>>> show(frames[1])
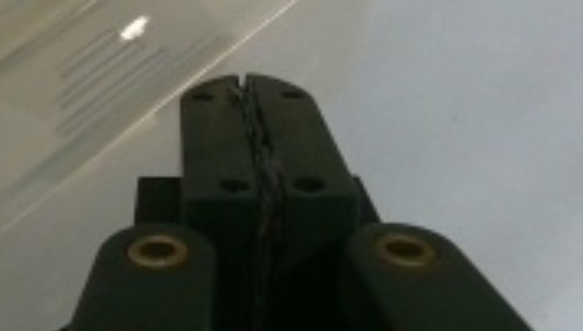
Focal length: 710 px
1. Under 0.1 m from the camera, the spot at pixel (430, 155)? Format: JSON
{"answer": false}
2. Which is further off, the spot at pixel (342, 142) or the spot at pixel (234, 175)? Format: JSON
{"answer": "spot at pixel (342, 142)"}
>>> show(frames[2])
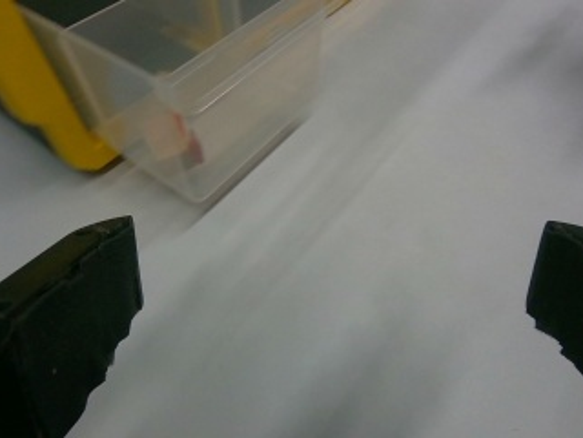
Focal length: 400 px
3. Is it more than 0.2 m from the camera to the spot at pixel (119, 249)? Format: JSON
{"answer": false}
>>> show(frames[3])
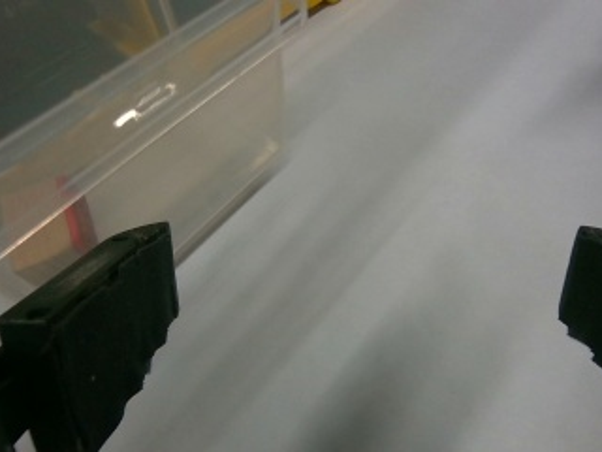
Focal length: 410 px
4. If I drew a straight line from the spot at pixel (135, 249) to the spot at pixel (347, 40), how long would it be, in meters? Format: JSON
{"answer_m": 0.227}
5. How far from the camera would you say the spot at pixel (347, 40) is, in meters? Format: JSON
{"answer_m": 0.261}
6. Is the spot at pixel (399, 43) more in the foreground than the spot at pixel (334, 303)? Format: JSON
{"answer": false}
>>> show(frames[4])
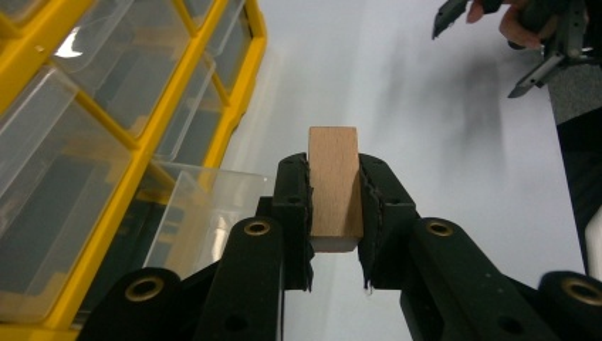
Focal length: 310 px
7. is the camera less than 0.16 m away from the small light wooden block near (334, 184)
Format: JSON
{"answer": true}
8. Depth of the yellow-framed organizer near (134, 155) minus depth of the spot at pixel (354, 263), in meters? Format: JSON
{"answer_m": -0.065}
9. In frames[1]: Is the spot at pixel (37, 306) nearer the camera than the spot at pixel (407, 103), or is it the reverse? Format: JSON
{"answer": "spot at pixel (37, 306)"}
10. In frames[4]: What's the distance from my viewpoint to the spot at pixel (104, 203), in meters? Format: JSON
{"answer_m": 0.200}
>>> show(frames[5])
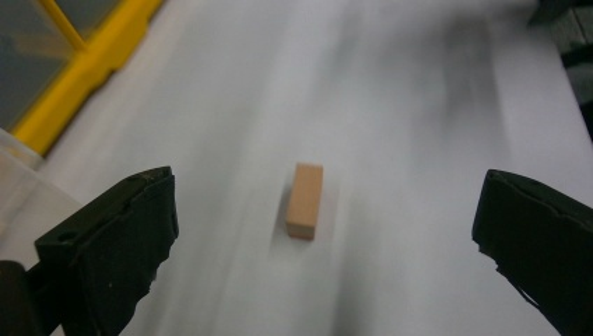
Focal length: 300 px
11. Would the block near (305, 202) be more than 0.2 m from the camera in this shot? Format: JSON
{"answer": false}
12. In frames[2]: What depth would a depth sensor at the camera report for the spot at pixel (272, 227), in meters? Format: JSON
{"answer_m": 0.232}
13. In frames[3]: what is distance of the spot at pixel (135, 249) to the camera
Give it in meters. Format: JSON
{"answer_m": 0.080}
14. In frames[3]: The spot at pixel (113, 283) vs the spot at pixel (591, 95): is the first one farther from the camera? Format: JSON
{"answer": false}
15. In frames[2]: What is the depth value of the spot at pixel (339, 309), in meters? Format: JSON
{"answer_m": 0.202}
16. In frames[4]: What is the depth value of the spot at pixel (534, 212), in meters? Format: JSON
{"answer_m": 0.292}
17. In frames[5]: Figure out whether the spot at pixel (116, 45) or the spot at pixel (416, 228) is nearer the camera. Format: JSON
{"answer": "spot at pixel (416, 228)"}
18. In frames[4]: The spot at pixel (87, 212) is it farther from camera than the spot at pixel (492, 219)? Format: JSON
{"answer": false}
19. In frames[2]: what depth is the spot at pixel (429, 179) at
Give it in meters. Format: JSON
{"answer_m": 0.252}
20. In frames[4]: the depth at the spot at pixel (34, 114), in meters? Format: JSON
{"answer_m": 0.143}
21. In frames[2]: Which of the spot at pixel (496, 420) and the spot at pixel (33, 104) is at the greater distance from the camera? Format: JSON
{"answer": "spot at pixel (33, 104)"}
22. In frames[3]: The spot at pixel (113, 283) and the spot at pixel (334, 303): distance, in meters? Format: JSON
{"answer_m": 0.112}
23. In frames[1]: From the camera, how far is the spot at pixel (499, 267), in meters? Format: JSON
{"answer_m": 0.159}
